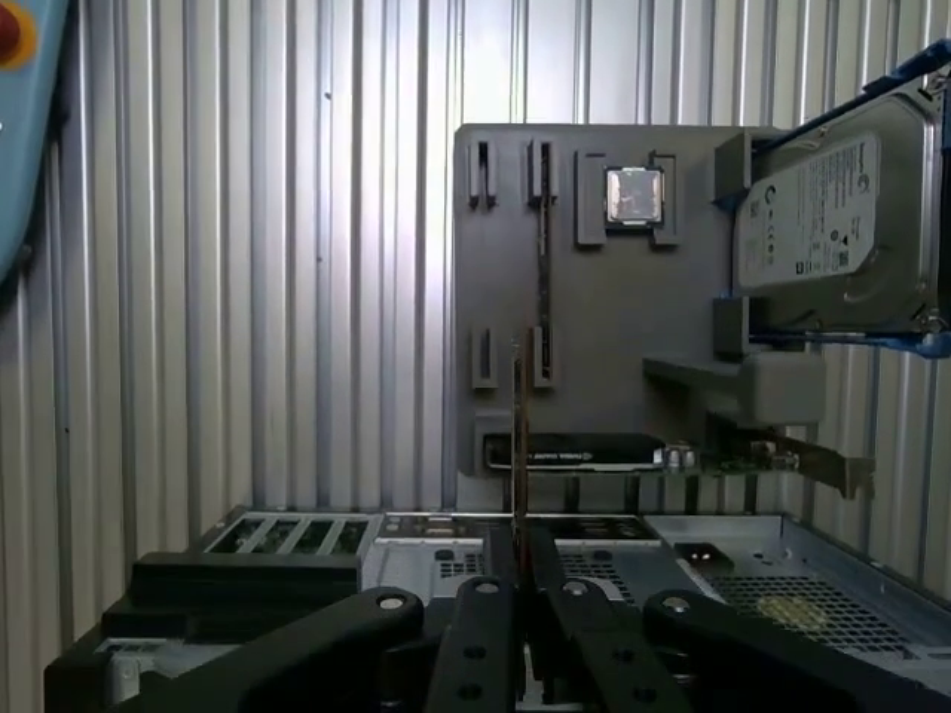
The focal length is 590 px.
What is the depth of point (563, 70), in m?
0.355
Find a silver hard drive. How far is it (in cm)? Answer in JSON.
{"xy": [832, 208], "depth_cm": 26.4}
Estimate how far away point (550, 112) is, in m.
0.356
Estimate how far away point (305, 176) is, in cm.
35.2
